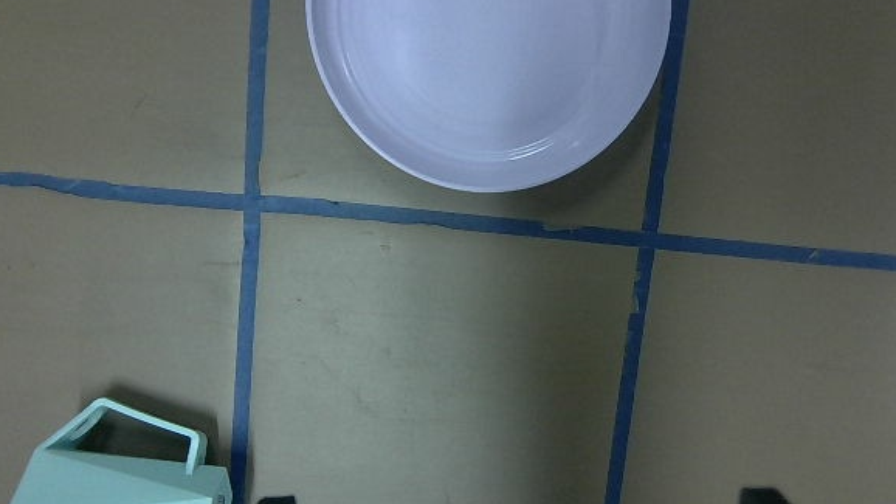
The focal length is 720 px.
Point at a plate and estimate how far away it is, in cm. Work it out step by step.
Pixel: (490, 11)
Edges: (309, 34), (667, 34)
Size in the image = 667 − 309 = 358 px
True size ≈ 19.9 cm
Distance from the camera = focal length × true size / size in the image = 720 × 19.9 / 358 = 40.0 cm
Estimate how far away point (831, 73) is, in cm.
42.5
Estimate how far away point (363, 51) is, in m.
0.41
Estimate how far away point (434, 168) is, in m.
0.42
